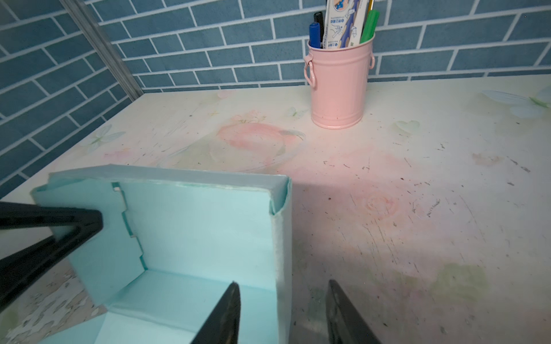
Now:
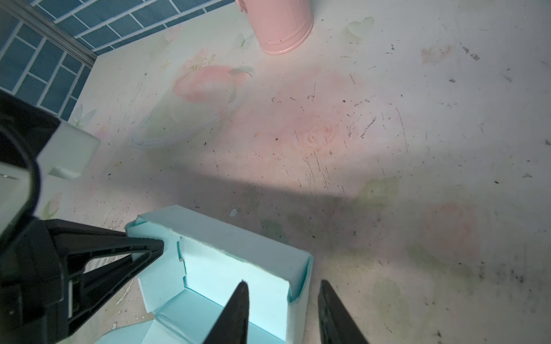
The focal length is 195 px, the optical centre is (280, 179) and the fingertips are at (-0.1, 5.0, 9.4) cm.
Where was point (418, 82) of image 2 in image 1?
[477, 179]
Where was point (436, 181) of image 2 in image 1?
[529, 280]
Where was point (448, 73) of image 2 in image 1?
[504, 177]
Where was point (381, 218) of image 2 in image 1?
[475, 316]
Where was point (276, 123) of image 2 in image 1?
[329, 184]
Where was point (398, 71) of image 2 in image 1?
[453, 165]
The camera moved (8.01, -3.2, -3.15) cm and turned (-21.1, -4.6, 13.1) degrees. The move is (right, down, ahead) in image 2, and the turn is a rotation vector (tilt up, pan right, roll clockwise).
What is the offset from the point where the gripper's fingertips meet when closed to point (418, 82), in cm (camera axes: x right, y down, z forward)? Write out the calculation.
Match in image 1: (477, 179)
Lens distortion: small
Without the rotation = (477, 179) rotated by (21.1, 4.6, -13.1) degrees = (525, 41)
Parallax in x = 525 − 418 = 107 px
Pixels from centre = 525 − 280 = 245 px
Depth = (focal length × move right − pixels from centre × move ahead) ÷ parallax = (195 × 8.01 − 245 × (-3.15)) ÷ 107 = (1561.95 − (-771.75)) ÷ 107 = 2333.7 ÷ 107 = 21.8 cm
Right of the camera ≈ 15.5 cm
Down from the camera ≈ -10.2 cm
Offset = (right, down, depth) − fingertips = (15.5, -10.2, 21.8) − (-0.1, 5.0, 9.4) = (15.6, -15.2, 12.4) cm
Between the fingers? no
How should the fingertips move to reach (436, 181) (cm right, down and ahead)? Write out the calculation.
Match in image 1: (529, 280)
Lens distortion: small
Without the rotation = (529, 280) rotated by (21.1, 4.6, -13.1) degrees = (565, 147)
Parallax in x = 565 − 436 = 129 px
Pixels from centre = 565 − 280 = 285 px
Depth = (focal length × move right − pixels from centre × move ahead) ÷ parallax = (195 × 8.01 − 285 × (-3.15)) ÷ 129 = (1561.95 − (-897.75)) ÷ 129 = 2459.7 ÷ 129 = 19.1 cm
Right of the camera = (x − centre x) × depth ÷ focal length = (436 − 280) × 19.1 ÷ 195 = 15.3 cm
Down from the camera = (y − centre y) × depth ÷ focal length = (181 − 179) × 19.1 ÷ 195 = 0.2 cm
Offset = (right, down, depth) − fingertips = (15.3, 0.2, 19.1) − (-0.1, 5.0, 9.4) = (15.4, -4.8, 9.7) cm
Between the fingers? no
